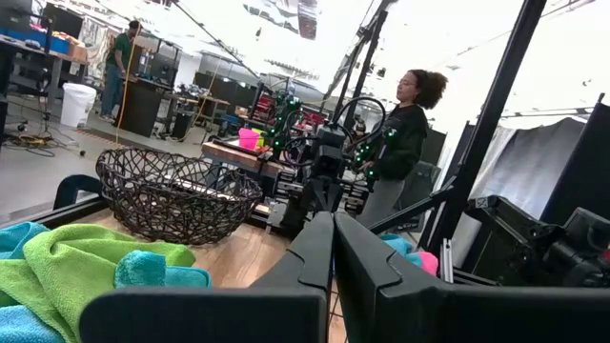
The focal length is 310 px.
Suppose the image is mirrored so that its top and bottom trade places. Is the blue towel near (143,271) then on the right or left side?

Left

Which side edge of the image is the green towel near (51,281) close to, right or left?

Left

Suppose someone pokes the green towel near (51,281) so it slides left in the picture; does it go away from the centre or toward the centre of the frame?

Away from the centre

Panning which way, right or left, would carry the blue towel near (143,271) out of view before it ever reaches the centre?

Right

